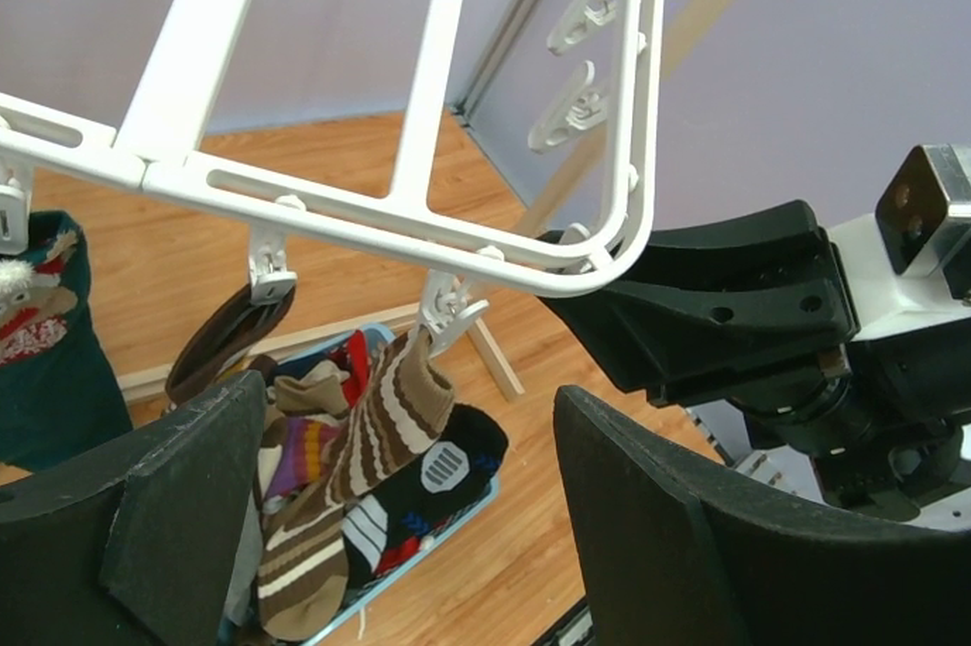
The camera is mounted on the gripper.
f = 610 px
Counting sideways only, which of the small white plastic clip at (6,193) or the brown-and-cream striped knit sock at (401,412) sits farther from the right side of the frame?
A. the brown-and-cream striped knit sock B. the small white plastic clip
B
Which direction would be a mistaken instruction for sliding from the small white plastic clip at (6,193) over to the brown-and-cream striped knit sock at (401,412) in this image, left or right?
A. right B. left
B
